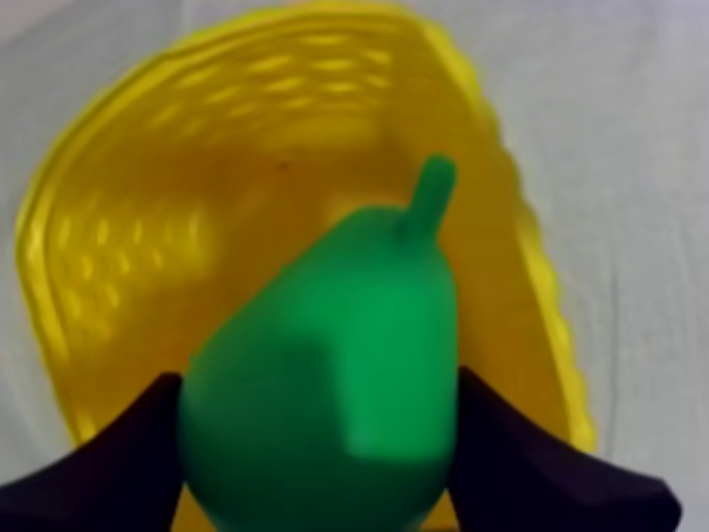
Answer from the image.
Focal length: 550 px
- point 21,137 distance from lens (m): 0.331
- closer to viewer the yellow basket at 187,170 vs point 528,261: point 528,261
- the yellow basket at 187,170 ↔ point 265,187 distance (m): 0.044
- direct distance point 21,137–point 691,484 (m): 0.490
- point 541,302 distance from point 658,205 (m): 0.154
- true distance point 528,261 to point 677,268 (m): 0.157
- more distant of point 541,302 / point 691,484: point 691,484
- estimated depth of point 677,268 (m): 0.258
